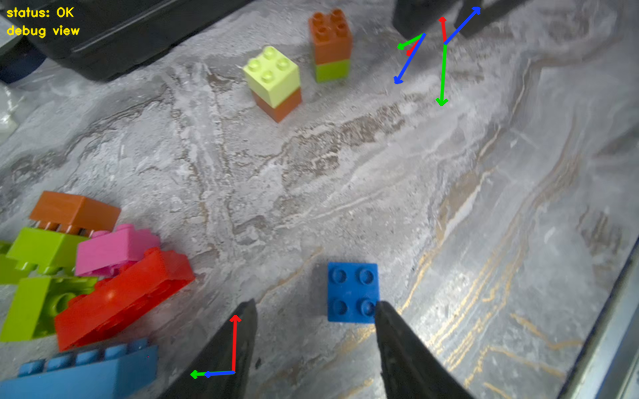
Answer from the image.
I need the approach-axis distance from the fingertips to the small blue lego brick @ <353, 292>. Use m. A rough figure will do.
0.03
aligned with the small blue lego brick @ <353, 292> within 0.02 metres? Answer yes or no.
No
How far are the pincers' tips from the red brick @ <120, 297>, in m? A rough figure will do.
0.12
